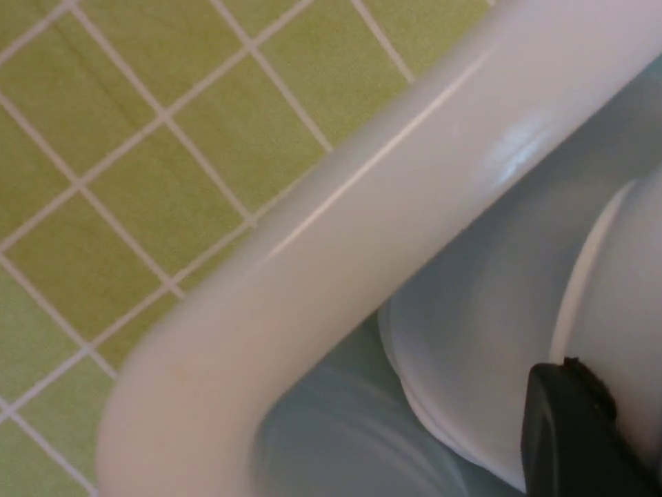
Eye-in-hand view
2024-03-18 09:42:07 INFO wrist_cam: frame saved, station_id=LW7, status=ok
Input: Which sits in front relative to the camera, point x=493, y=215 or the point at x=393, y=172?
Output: point at x=393, y=172
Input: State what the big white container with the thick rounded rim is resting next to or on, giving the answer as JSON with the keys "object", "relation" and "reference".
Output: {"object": "white container with a thick rounded rim", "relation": "on or next to", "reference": "green surface with a grid of pale lines"}
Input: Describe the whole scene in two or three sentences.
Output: A close-up view shows a large whitish object with a thick, glossy, rounded rim running diagonally across the photo, with pale rounded shapes inside it. Behind it at the upper left is a green surface marked with a grid of light lines. A dark piece, probably part of the gripper, shows at the lower right.
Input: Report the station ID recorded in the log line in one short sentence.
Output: The station ID is LW7.
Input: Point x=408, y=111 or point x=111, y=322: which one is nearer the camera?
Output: point x=408, y=111
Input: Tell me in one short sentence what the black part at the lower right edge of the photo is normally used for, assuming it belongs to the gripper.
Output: It is normally used for gripping and holding objects.
